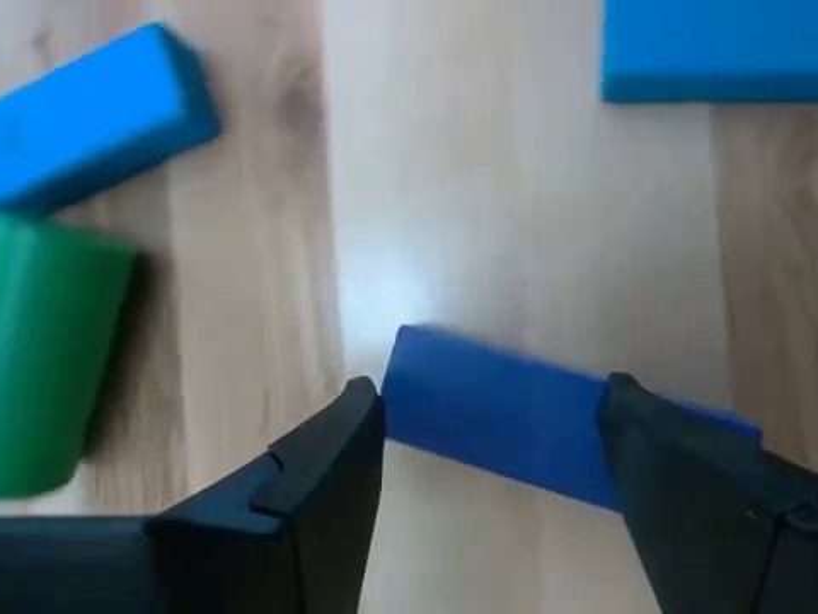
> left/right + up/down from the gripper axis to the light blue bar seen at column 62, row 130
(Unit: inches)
3.7 inches to the left, 2.0 inches up
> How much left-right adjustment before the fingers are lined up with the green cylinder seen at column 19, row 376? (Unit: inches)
4.0 inches to the left
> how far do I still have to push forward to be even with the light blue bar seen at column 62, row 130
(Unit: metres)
about 0.032 metres
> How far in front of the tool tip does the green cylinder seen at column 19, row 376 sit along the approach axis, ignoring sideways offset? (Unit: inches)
about 0.4 inches
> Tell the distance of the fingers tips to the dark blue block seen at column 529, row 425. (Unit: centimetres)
about 0.8 centimetres
